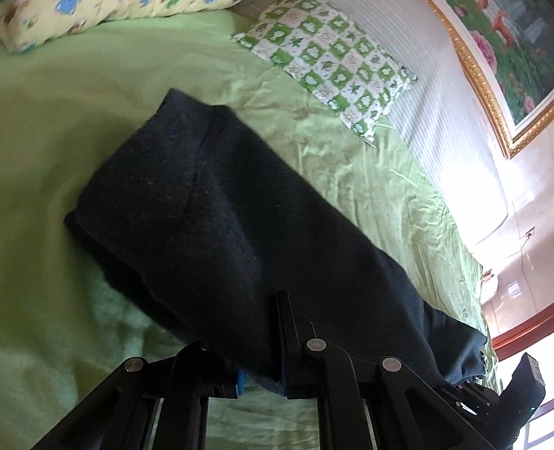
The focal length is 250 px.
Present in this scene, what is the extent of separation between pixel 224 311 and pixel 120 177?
0.064 meters

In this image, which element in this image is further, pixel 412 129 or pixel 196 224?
pixel 412 129

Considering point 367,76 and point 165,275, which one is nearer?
point 165,275

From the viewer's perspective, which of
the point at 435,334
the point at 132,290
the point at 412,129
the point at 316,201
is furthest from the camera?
the point at 412,129

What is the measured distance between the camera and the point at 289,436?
101 millimetres

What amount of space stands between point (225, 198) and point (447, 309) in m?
0.474

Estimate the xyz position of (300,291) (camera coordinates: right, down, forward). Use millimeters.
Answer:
(13, 36, 130)

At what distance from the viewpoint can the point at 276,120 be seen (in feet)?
0.903

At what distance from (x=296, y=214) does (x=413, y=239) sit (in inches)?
16.11

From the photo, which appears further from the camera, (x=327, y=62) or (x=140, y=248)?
(x=327, y=62)

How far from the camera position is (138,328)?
0.090 meters

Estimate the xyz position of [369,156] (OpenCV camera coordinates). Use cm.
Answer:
(18.9, -13.9, 46.3)

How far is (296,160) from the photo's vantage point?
0.260 m

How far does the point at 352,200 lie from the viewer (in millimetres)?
308

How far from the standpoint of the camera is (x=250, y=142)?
0.434 ft

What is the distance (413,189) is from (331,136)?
343mm

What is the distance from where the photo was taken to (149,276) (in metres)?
0.077

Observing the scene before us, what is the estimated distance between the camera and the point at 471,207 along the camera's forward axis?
708 mm

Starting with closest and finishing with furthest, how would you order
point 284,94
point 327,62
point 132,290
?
point 132,290
point 284,94
point 327,62

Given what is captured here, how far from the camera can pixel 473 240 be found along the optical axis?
81.4 centimetres

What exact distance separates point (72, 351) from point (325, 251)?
142 mm

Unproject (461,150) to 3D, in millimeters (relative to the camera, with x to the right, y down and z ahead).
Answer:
(565, -228, 569)

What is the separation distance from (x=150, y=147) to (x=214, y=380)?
0.091m
